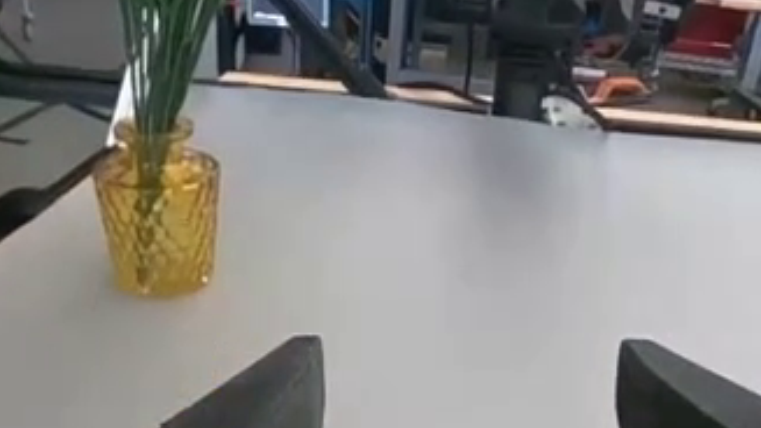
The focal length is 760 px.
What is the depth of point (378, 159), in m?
0.69
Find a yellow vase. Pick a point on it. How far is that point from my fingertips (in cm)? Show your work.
Where the fingertips would meet: pixel (475, 362), depth: about 10.9 cm
Yellow vase: pixel (157, 175), depth: about 43.4 cm
Forward = object depth - fingertip depth = 43.4 - 10.9 = 32.5 cm
Right of the fingertips: about -15.2 cm
Down from the fingertips: about -5.2 cm
Distance = sqrt(forward^2 + right^2 + down^2) = sqrt(32.5^2 + (-15.2)^2 + (-5.2)^2) = 36.3 cm
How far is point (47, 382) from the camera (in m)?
0.38
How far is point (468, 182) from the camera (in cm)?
65.9
